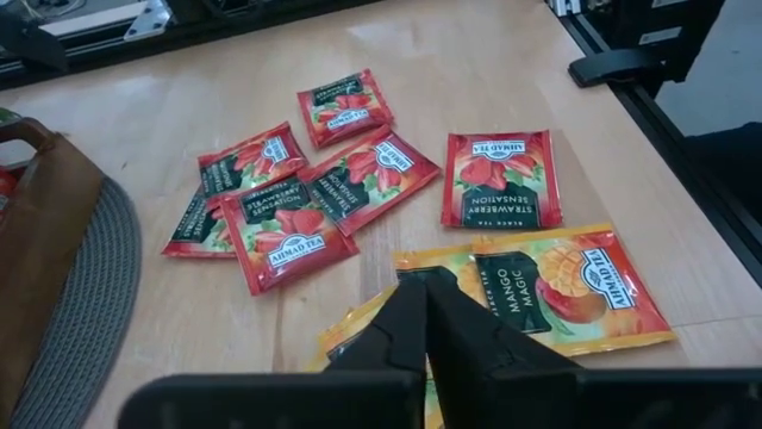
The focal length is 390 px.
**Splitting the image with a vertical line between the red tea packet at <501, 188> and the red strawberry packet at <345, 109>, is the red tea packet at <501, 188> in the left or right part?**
Right.

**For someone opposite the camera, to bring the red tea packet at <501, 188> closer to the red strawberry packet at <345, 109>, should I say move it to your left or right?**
Right.

